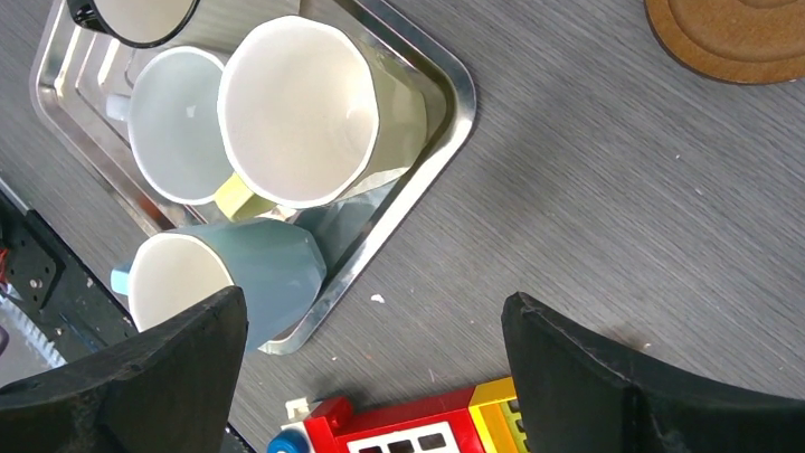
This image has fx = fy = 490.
| fingertip-to-coaster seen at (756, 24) lateral offset (millimeters) | right: 181 |
| lateral move to align with the white cup seen at (160, 6) (millimeters) | left: 117 |
